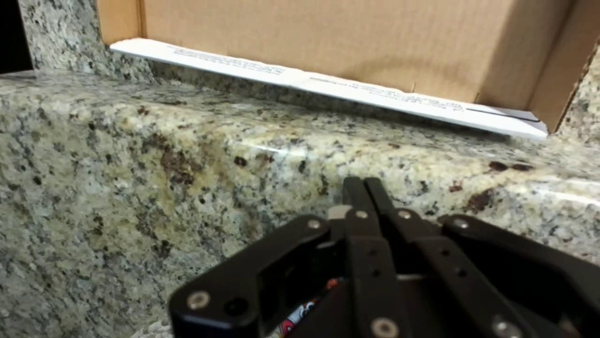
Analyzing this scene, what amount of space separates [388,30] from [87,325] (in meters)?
0.33

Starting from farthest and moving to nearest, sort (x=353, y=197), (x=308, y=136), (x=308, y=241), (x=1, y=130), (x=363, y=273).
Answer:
(x=1, y=130)
(x=308, y=136)
(x=353, y=197)
(x=308, y=241)
(x=363, y=273)

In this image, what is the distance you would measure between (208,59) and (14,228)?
19.4cm

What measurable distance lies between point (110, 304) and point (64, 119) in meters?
0.15

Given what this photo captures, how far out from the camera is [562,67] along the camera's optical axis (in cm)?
20.8

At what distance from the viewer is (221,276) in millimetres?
95

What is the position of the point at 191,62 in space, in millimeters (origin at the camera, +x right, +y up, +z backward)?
(-84, 81, -261)

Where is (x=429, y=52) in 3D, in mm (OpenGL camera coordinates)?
(90, 83, -243)

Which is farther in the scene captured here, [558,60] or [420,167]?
[558,60]

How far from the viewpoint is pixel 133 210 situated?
220 millimetres

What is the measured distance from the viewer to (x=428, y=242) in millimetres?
104

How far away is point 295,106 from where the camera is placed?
27.9 centimetres

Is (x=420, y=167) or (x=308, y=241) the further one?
(x=420, y=167)

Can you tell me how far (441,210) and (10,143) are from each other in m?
0.27

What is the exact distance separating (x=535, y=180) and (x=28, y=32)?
430 millimetres

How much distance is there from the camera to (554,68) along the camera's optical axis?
215 millimetres

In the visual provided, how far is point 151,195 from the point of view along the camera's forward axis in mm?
211

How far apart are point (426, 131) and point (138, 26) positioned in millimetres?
251

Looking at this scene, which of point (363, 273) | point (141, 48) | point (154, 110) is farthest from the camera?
point (141, 48)

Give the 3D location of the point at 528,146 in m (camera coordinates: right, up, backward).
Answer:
(0.143, 0.014, -0.218)

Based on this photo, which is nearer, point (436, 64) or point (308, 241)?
point (308, 241)

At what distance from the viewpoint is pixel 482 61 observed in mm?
236

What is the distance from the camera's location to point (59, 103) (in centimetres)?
20.9
